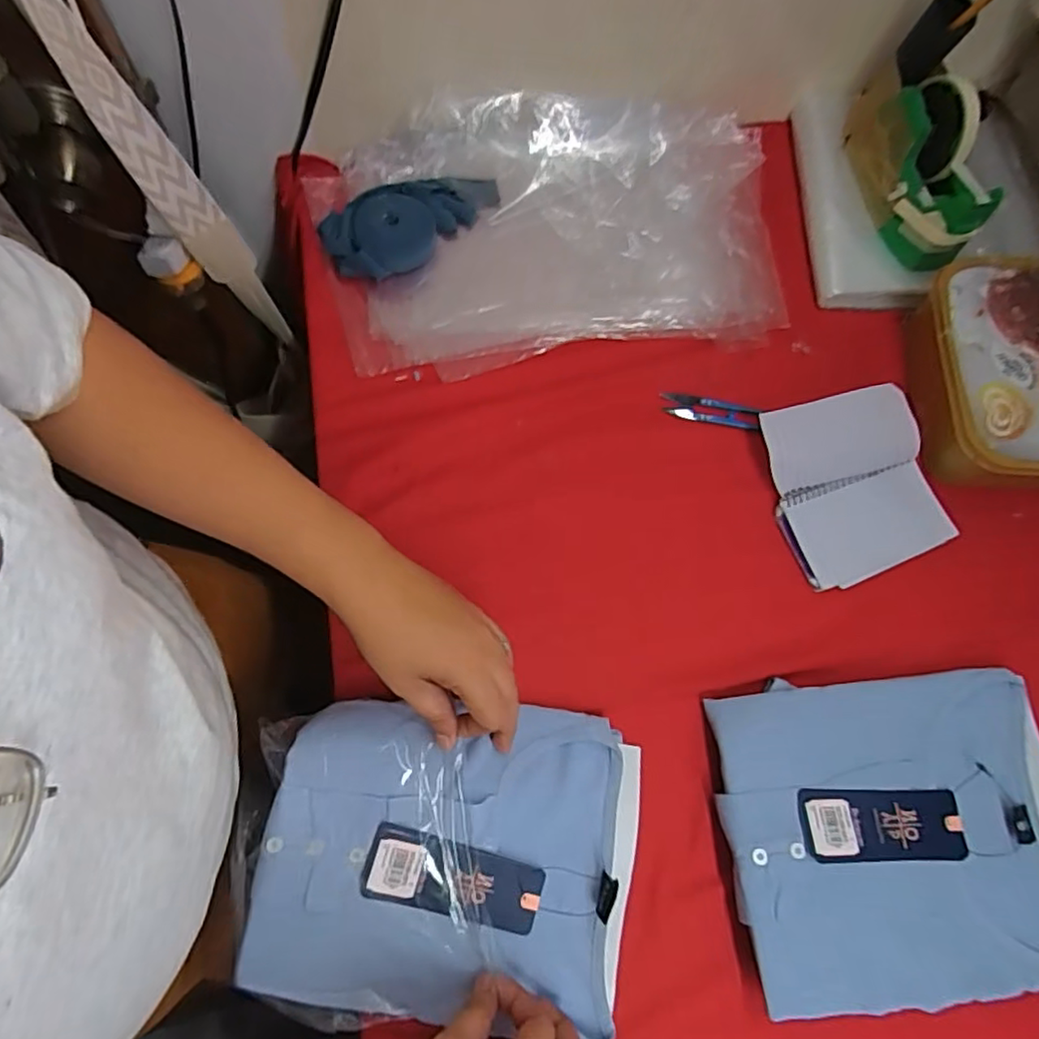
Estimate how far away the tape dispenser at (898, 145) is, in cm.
57.5
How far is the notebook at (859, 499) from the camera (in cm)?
53.1
